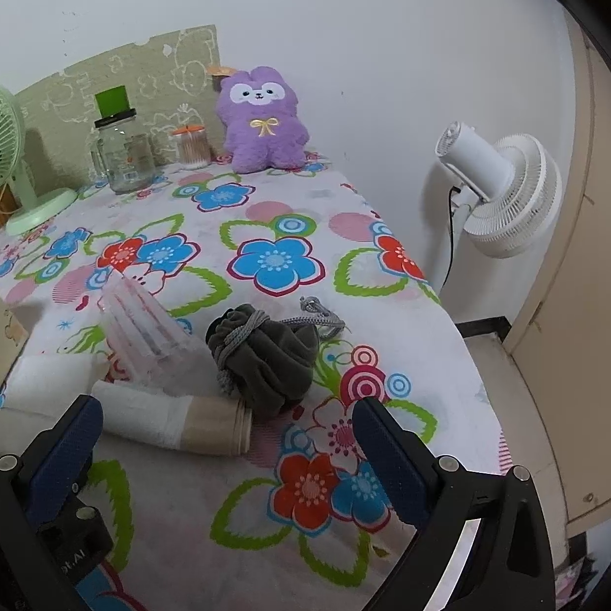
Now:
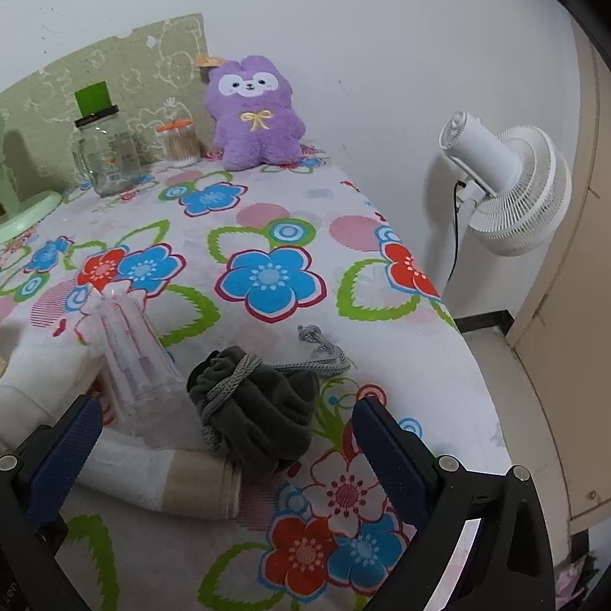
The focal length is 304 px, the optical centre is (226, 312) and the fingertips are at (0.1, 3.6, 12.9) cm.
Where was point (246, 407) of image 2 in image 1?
[257, 350]
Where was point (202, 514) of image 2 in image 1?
[216, 451]
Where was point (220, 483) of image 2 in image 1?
[233, 422]
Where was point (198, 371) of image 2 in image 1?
[216, 323]
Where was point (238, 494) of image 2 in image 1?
[249, 431]
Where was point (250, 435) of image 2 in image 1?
[261, 372]
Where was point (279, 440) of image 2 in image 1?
[286, 379]
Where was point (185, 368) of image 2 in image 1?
[200, 332]
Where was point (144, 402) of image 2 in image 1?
[164, 357]
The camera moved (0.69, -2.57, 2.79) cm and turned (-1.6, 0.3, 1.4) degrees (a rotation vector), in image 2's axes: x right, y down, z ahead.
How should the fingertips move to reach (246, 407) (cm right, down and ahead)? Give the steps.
In image 1: (257, 350)
Lens distortion: small
Corrected for the turn = (257, 350) rotated by (1.6, -0.3, -1.4) degrees = (256, 341)
Shift in y = 341 - 407 = -66 px
Pixels from centre = 341 - 312 = 29 px
Depth = (focal length * move down - pixels from centre * move ahead) / shift = (304 * (-2.57) - 29 * 2.79) / (-66) = (-781.28 - 80.91) / (-66) = -862.19 / (-66) = 13.1 cm
Right of the camera = (x - centre x) * depth / focal length = (246 - 226) * 13.1 / 304 = 0.9 cm
Down from the camera = (y - centre y) * depth / focal length = (407 - 312) * 13.1 / 304 = 4.1 cm
Offset = (right, down, depth) - fingertips = (0.9, 4.1, 13.1) - (0.1, 3.6, 12.9) = (0.8, 0.5, 0.2) cm
Between the fingers? yes
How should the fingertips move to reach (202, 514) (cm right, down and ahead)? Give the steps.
In image 1: (216, 451)
Lens distortion: too large to triangulate
Depth ~ 11.2 cm
Right of the camera ~ -1.1 cm
Down from the camera ~ 8.9 cm
Offset = (right, down, depth) - fingertips = (-1.1, 8.9, 11.2) - (0.1, 3.6, 12.9) = (-1.2, 5.3, -1.7) cm
Between the fingers? no
